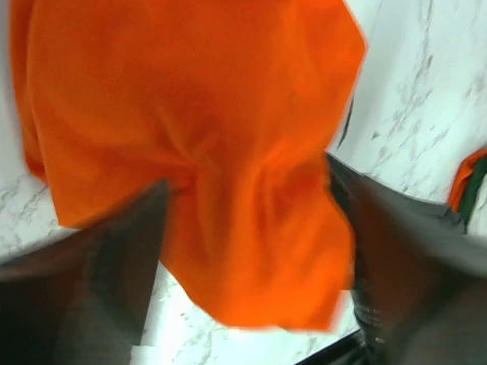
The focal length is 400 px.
<question>how far from the orange cloth @ (x=189, y=48) are the gripper tips right now</question>
<answer>0.073 m from the fingertips.</answer>
